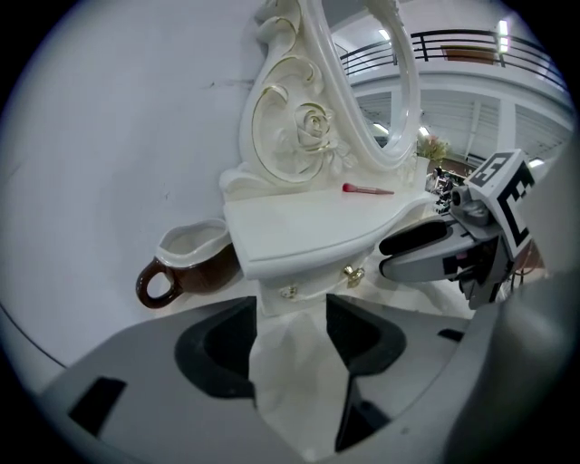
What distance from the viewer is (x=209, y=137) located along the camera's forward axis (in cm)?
14.1

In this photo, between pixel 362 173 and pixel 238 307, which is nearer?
pixel 238 307

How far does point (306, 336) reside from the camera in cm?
11.2

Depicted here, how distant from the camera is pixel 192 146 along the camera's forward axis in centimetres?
13.6

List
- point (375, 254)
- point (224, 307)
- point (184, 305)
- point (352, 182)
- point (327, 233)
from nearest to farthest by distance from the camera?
point (224, 307), point (327, 233), point (184, 305), point (375, 254), point (352, 182)

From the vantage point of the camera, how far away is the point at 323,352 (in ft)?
0.324

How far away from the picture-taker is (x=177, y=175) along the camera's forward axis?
0.140m

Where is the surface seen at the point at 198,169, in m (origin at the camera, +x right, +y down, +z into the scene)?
(-0.122, -0.081, 0.152)

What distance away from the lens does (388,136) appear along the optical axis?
0.357 meters

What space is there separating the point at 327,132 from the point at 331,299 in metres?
0.199

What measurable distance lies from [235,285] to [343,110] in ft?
1.002

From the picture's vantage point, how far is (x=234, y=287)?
15.8 centimetres

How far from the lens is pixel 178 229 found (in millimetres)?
159

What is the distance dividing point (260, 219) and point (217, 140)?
0.434ft

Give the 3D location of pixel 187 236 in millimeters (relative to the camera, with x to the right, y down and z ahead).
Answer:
(-148, 7, 169)

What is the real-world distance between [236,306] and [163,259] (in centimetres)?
10.1

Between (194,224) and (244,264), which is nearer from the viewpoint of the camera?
(244,264)

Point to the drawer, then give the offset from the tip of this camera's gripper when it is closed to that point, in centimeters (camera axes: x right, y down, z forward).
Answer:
[317, 281], offset (1.7, -0.8, 0.7)
